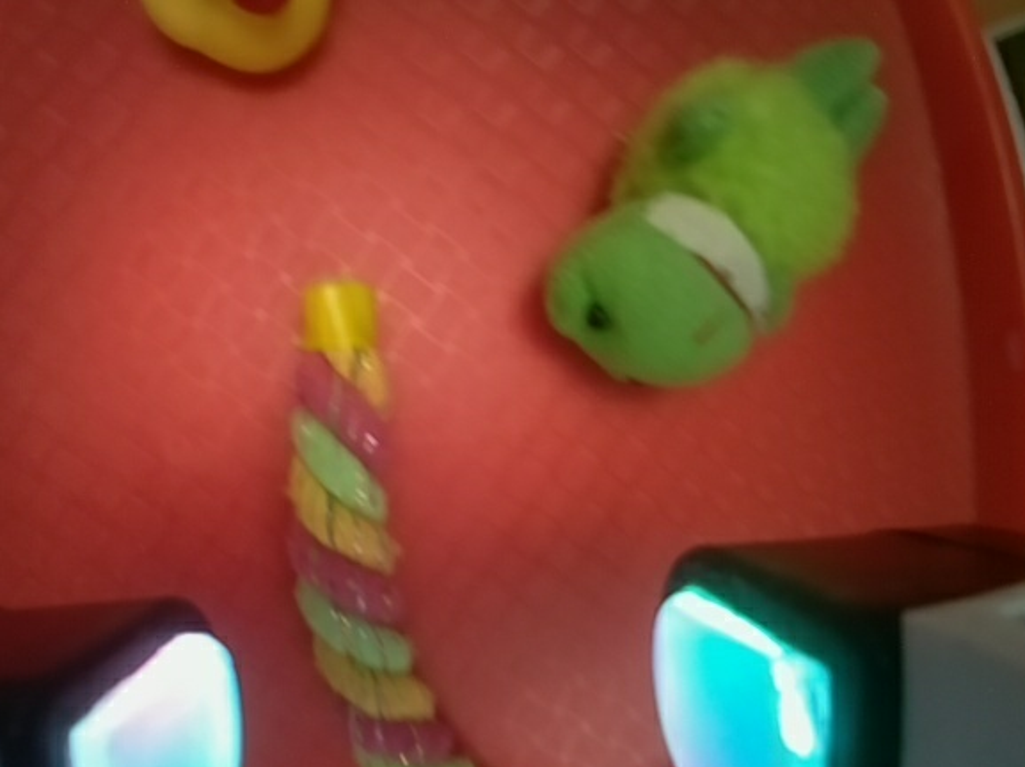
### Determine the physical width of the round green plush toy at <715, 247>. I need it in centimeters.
4

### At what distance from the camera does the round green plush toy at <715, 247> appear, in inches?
4

